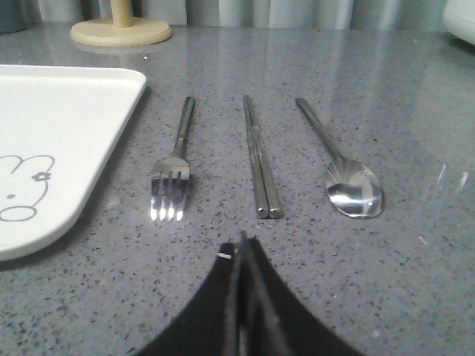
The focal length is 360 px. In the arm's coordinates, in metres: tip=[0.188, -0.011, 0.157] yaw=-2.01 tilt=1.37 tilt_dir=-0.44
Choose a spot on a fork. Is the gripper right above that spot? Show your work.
Fork: pixel (172, 174)
Where the gripper would land: below the image
Error right in the image ≈ -0.044 m
Error up in the image ≈ 0.113 m
Image right, in the arm's axes = (cos(yaw), sin(yaw)) = (cos(-2.01), sin(-2.01)) = (-0.425, -0.905)
Image up, in the arm's axes = (-sin(yaw), cos(yaw)) = (0.905, -0.425)
Move = error right × image right + error up × image up = -0.044 × (-0.425, -0.905) + 0.113 × (0.905, -0.425) = (0.121, -0.008) m
New position = tip + move = (0.188, -0.011) + (0.121, -0.008) = (0.309, -0.019) m
Distance to move = √(0.121² + (-0.008)²) = 0.121 m
Lined up (within 0.02 m)? 0.121 ≥ 0.02, so no
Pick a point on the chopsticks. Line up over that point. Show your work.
Chopsticks: pixel (260, 159)
Where the gripper would land: below the image
Error right in the image ≈ 0.014 m
Error up in the image ≈ 0.149 m
Image right, in the arm's axes = (cos(yaw), sin(yaw)) = (cos(-2.01), sin(-2.01)) = (-0.425, -0.905)
Image up, in the arm's axes = (-sin(yaw), cos(yaw)) = (0.905, -0.425)
Move = error right × image right + error up × image up = 0.014 × (-0.425, -0.905) + 0.149 × (0.905, -0.425) = (0.129, -0.076) m
New position = tip + move = (0.188, -0.011) + (0.129, -0.076) = (0.317, -0.087) m
Distance to move = √(0.129² + (-0.076)²) = 0.150 m
Lined up before the move (within 0.02 m)? 0.150 ≥ 0.02, so no
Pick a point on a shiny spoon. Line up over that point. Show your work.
Shiny spoon: pixel (349, 182)
Where the gripper would land: below the image
Error right in the image ≈ 0.073 m
Error up in the image ≈ 0.128 m
Image right, in the arm's axes = (cos(yaw), sin(yaw)) = (cos(-2.01), sin(-2.01)) = (-0.425, -0.905)
Image up, in the arm's axes = (-sin(yaw), cos(yaw)) = (0.905, -0.425)
Move = error right × image right + error up × image up = 0.073 × (-0.425, -0.905) + 0.128 × (0.905, -0.425) = (0.085, -0.120) m
New position = tip + move = (0.188, -0.011) + (0.085, -0.120) = (0.273, -0.131) m
Distance to move = √(0.085² + (-0.120)²) = 0.147 m
Lined up before the move (within 0.02 m)? 0.147 ≥ 0.02, so no
